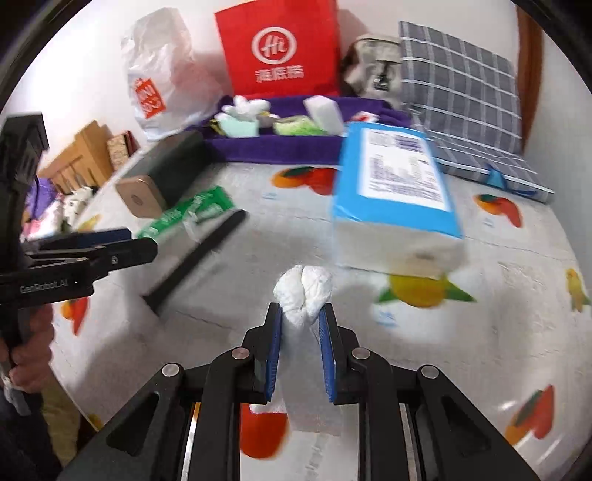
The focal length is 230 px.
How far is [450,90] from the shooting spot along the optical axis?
0.806ft

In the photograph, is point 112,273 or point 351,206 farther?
point 112,273

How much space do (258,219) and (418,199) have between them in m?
0.15

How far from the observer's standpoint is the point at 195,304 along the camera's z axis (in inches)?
6.60

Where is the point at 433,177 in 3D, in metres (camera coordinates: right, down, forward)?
(0.102, -0.058, 0.149)

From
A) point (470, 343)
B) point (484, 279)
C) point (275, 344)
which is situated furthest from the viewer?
point (484, 279)

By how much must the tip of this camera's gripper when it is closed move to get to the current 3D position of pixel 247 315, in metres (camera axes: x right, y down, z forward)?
(-0.040, 0.010, 0.030)

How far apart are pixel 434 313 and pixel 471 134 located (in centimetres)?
35.6

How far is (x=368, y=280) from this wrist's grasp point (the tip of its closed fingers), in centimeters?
6.5

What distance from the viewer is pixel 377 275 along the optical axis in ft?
0.55

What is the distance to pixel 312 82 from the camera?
35.4 cm

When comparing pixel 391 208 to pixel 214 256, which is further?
pixel 214 256

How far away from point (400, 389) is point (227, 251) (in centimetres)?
17.7

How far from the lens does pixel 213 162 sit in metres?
0.30

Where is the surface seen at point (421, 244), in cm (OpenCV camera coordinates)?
(7.8, -0.5, 13.2)

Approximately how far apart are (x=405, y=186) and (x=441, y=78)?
30.0 cm

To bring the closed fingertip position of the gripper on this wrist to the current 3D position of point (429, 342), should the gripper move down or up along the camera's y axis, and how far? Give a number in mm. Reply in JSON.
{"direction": "down", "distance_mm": 26}

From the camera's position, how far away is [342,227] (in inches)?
5.51

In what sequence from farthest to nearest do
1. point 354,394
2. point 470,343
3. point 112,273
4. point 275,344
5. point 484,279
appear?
point 112,273 > point 484,279 > point 470,343 > point 275,344 > point 354,394

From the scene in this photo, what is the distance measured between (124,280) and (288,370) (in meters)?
0.20

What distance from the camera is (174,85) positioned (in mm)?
312

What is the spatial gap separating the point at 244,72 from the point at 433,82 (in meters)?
0.36

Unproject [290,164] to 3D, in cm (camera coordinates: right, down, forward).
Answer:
(-1.3, -11.2, 27.6)

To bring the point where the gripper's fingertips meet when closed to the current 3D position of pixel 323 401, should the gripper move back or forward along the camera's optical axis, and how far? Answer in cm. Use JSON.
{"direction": "back", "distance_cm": 2.6}

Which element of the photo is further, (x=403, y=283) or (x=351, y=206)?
(x=403, y=283)

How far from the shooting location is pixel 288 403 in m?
0.10

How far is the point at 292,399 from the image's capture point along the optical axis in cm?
10.5
